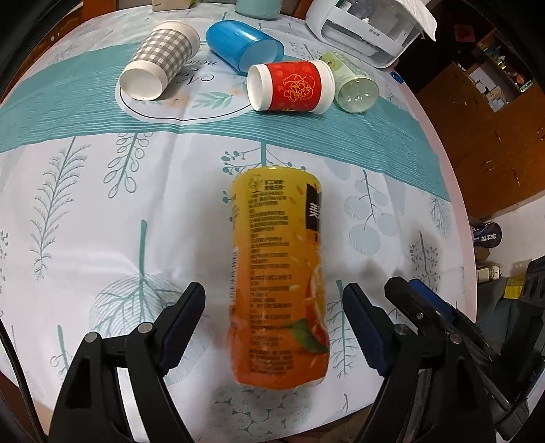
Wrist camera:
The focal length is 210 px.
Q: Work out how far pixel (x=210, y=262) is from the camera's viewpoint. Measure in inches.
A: Pixel (x=210, y=262) sits about 5.8 in away.
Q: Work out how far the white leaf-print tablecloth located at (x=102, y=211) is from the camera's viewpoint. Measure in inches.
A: 5.0 in.
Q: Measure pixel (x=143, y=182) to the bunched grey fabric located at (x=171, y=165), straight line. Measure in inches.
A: The camera can't see the bunched grey fabric from here.
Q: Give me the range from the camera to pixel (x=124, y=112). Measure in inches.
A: Around 6.0 in.
